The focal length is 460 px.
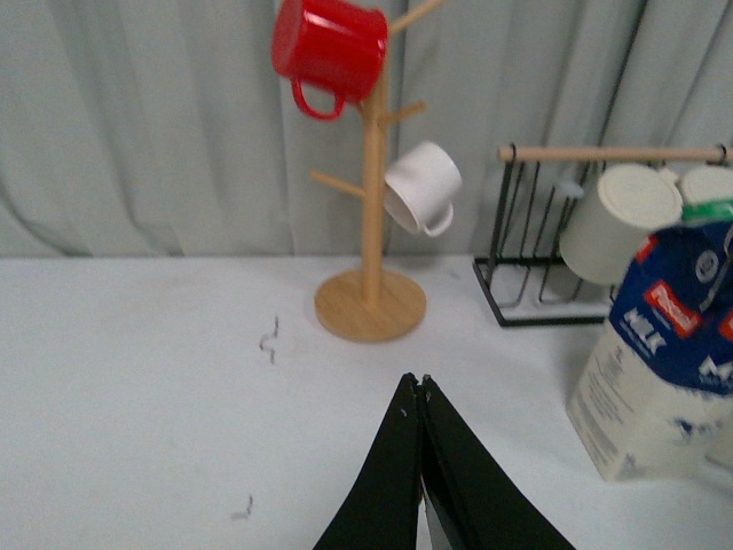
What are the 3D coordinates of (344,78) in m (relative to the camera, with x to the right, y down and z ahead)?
(-0.017, -0.153, 0.342)

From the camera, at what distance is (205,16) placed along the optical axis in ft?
1.37

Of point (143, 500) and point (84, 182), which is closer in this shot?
point (143, 500)

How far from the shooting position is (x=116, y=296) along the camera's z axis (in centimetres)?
52.7

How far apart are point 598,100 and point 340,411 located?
1.388 feet

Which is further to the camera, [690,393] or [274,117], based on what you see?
[274,117]

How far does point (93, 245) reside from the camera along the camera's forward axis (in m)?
0.58

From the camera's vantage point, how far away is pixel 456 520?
6.7 cm

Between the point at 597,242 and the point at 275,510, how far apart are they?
35.9cm

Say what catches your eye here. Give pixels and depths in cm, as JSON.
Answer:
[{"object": "milk", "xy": [670, 355], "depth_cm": 27.5}]

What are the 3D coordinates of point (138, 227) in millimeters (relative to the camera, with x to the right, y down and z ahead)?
(-283, -68, 563)

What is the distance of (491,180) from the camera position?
0.53m

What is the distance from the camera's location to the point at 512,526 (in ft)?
0.20

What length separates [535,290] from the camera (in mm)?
538

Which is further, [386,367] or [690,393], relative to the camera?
[386,367]

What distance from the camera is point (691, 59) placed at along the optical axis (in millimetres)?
447

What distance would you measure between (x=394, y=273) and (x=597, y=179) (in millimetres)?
236

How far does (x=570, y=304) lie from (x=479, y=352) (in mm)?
141
